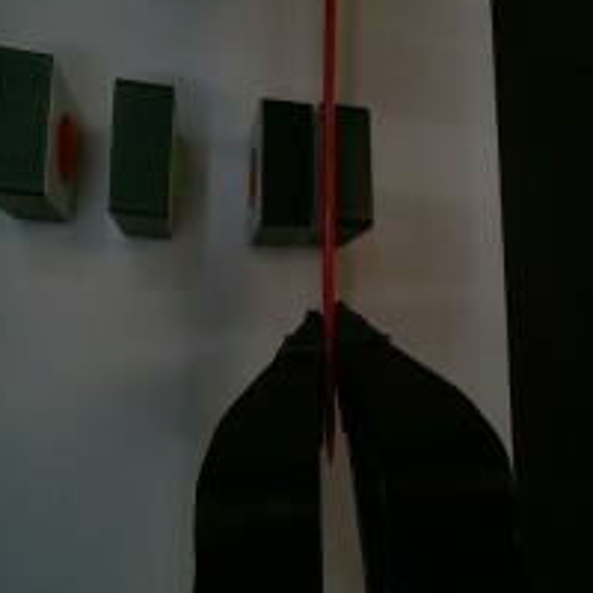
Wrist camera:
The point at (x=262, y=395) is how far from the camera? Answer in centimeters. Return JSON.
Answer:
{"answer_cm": 9.4}
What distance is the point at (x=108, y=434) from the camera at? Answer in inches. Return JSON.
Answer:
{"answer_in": 6.9}
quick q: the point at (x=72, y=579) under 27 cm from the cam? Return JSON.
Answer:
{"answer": true}
